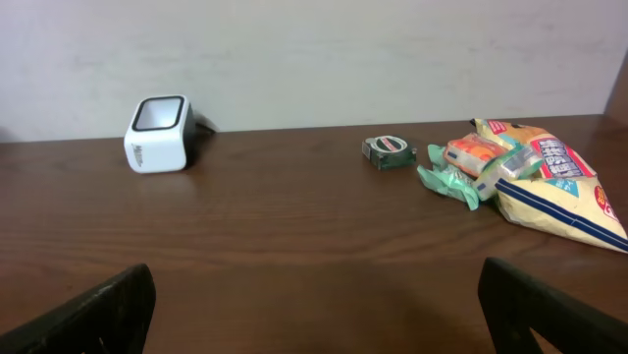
What's nearer the camera in this picture, the small dark tape roll or the green wrapper? Reply in plain English.
Pretty sure it's the green wrapper.
What's nearer the camera in this picture, the orange packet or the yellow-and-white snack bag? Reply in plain English.
Pretty sure it's the yellow-and-white snack bag.
In the actual world, the yellow-and-white snack bag seen at (x=549, y=187) is how far from the orange packet seen at (x=474, y=152)? Reply in plain English.
~0.089 metres
I need the width of the small dark tape roll. Reply in plain English.
Something like 0.076 metres.
How far from the green wrapper seen at (x=446, y=184) is the small dark tape roll seen at (x=390, y=150)? Reply in plain English.
0.103 metres
